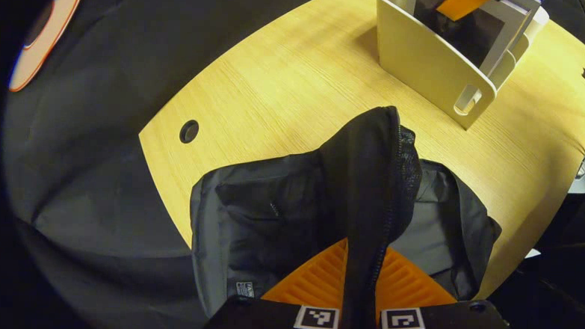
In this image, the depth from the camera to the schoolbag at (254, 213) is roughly 0.340 meters.
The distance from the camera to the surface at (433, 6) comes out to 0.207 meters.
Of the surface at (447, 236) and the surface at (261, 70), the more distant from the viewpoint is the surface at (261, 70).
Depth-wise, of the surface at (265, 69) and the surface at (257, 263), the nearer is the surface at (257, 263).
